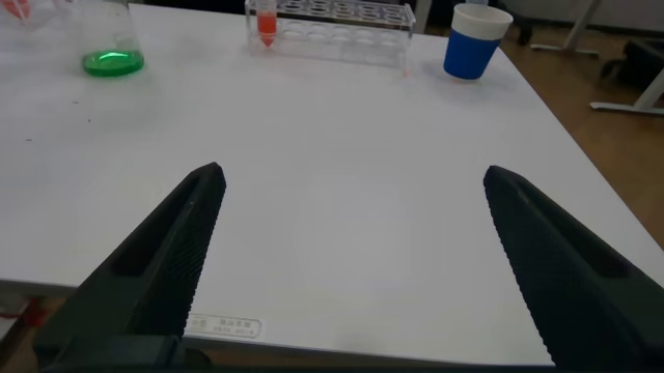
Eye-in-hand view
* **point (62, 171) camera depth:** 30 centimetres.
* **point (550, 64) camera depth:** 248 centimetres.
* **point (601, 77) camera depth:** 239 centimetres.
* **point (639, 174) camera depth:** 161 centimetres.
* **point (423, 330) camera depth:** 23 centimetres.
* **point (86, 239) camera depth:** 26 centimetres.
